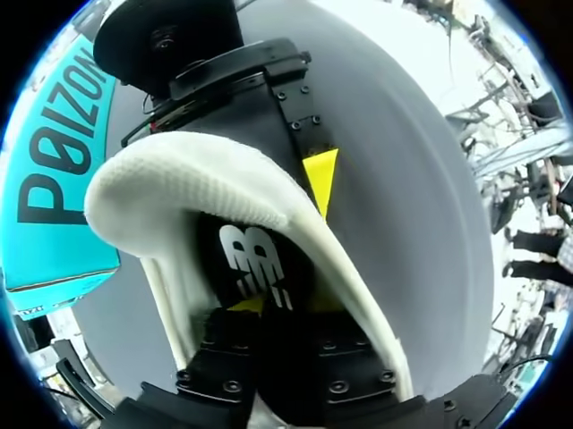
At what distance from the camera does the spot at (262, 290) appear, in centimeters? The spot at (262, 290) sits about 10.5 centimeters away.
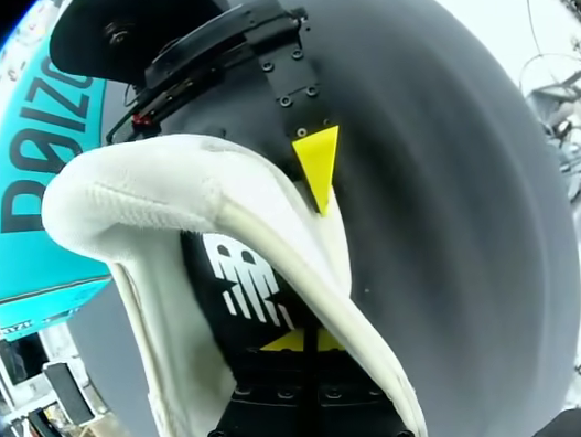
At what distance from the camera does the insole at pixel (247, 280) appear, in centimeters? The insole at pixel (247, 280) sits about 10.1 centimeters away.
